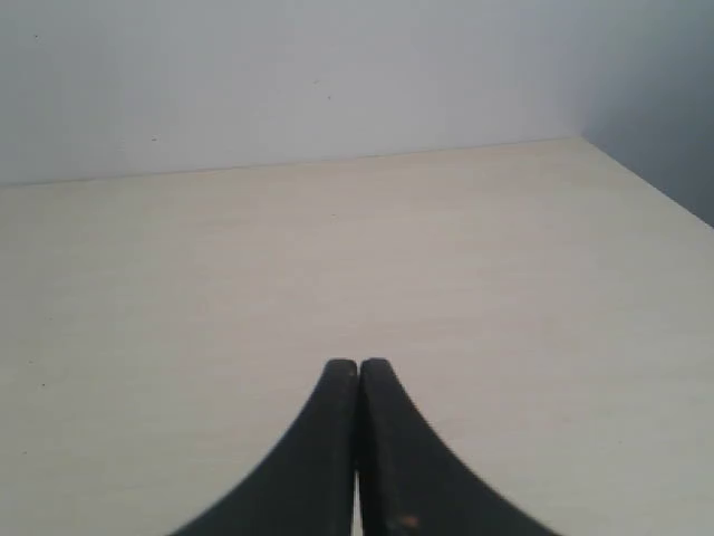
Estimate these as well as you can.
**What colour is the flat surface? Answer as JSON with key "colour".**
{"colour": "beige"}

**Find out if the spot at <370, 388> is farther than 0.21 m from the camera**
no

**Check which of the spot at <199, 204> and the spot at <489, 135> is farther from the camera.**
the spot at <489, 135>

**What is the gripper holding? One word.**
Nothing

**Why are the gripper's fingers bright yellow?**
The gripper's fingers are black, not bright yellow.

